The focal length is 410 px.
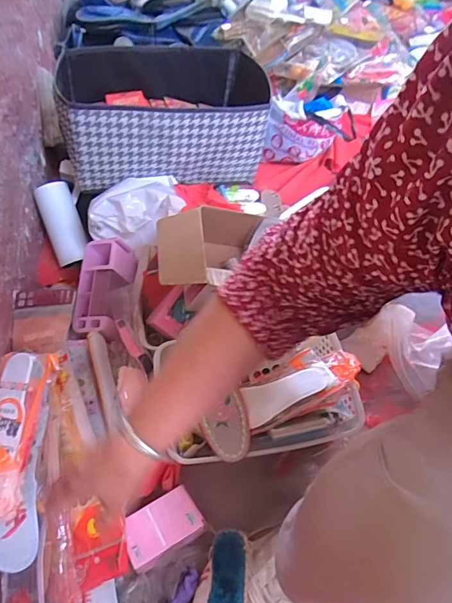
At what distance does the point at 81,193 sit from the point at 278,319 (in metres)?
0.72

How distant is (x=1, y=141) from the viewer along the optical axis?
0.76 m

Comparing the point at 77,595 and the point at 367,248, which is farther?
the point at 77,595

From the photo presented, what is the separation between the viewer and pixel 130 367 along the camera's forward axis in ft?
2.33

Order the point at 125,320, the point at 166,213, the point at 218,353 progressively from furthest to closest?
the point at 166,213 → the point at 125,320 → the point at 218,353

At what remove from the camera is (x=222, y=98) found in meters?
1.13

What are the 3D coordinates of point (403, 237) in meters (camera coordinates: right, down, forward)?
(0.098, -0.036, 0.245)

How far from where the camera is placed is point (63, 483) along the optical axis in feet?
1.28

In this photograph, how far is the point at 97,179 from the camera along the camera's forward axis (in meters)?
0.87

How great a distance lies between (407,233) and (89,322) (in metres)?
0.57

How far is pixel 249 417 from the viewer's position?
605mm

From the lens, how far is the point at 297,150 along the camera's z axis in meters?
1.20

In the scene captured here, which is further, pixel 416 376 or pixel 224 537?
pixel 416 376

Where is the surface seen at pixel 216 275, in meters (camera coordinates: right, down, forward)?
(-0.019, -0.043, 0.700)

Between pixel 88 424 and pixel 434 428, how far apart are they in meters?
0.48

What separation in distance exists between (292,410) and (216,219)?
341 millimetres

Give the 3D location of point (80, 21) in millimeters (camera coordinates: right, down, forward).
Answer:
(-527, -1001, 1451)

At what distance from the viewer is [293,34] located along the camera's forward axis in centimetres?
143.0

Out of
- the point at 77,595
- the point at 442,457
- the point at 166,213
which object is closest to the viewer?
the point at 442,457

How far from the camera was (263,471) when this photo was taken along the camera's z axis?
0.65 meters

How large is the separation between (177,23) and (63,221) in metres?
0.97

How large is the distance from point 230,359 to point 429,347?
52.7 centimetres

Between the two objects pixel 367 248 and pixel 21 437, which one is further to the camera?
pixel 21 437
